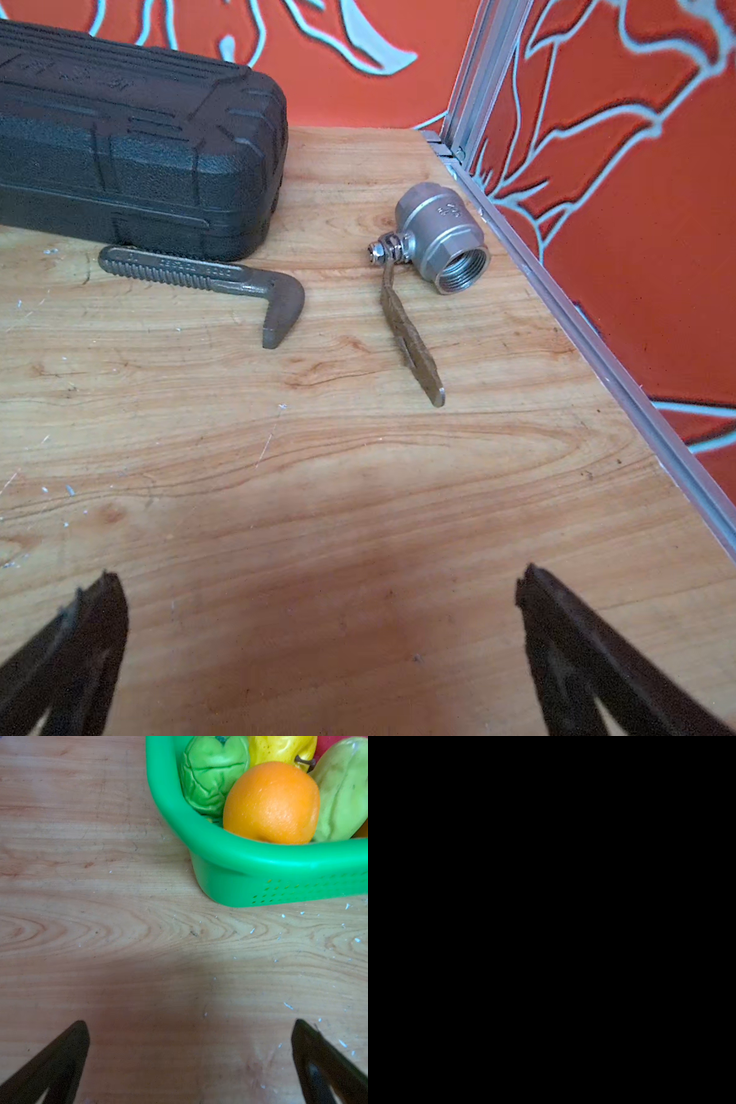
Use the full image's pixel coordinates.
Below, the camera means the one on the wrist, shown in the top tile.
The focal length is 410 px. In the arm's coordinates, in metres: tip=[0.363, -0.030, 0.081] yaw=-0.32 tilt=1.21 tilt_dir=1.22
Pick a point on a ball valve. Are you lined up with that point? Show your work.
Ball valve: pixel (441, 245)
Where the gripper would land if lowered vertically: (302, 649)
Offset right in the image ≈ 0.076 m
Offset up in the image ≈ 0.185 m
Image right, in the arm's axes = (cos(yaw), sin(yaw)) = (cos(-0.32), sin(-0.32)) = (0.949, -0.315)
Image up, in the arm's axes = (-sin(yaw), cos(yaw)) = (0.315, 0.949)
Move = offset right × image right + offset up × image up = 0.076 × (0.949, -0.315) + 0.185 × (0.315, 0.949) = (0.130, 0.152) m
Goal = tip + move = (0.363, -0.030) + (0.130, 0.152) = (0.493, 0.122) m
Distance to move = √(0.130² + 0.152²) = 0.200 m
Lined up (within 0.02 m)? 0.200 ≥ 0.02, so no
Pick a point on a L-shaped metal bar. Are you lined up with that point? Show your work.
L-shaped metal bar: pixel (208, 281)
Where the gripper would land if lowered vertically: (302, 649)
Offset right in the image ≈ -0.060 m
Offset up in the image ≈ 0.166 m
Image right, in the arm's axes = (cos(yaw), sin(yaw)) = (cos(-0.32), sin(-0.32)) = (0.949, -0.315)
Image up, in the arm's axes = (-sin(yaw), cos(yaw)) = (0.315, 0.949)
Move = offset right × image right + offset up × image up = -0.060 × (0.949, -0.315) + 0.166 × (0.315, 0.949) = (-0.005, 0.176) m
Goal = tip + move = (0.363, -0.030) + (-0.005, 0.176) = (0.358, 0.146) m
Distance to move = √((-0.005)² + 0.176²) = 0.176 m
Lined up (within 0.02 m)? 0.176 ≥ 0.02, so no
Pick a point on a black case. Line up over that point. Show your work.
Black case: pixel (49, 127)
Where the gripper would land if lowered vertically: (302, 649)
Offset right in the image ≈ -0.139 m
Offset up in the image ≈ 0.197 m
Image right, in the arm's axes = (cos(yaw), sin(yaw)) = (cos(-0.32), sin(-0.32)) = (0.949, -0.315)
Image up, in the arm's axes = (-sin(yaw), cos(yaw)) = (0.315, 0.949)
Move = offset right × image right + offset up × image up = -0.139 × (0.949, -0.315) + 0.197 × (0.315, 0.949) = (-0.070, 0.231) m
Goal = tip + move = (0.363, -0.030) + (-0.070, 0.231) = (0.293, 0.201) m
Distance to move = √((-0.070)² + 0.231²) = 0.241 m
Lined up already (within 0.02 m)? 0.241 ≥ 0.02, so no
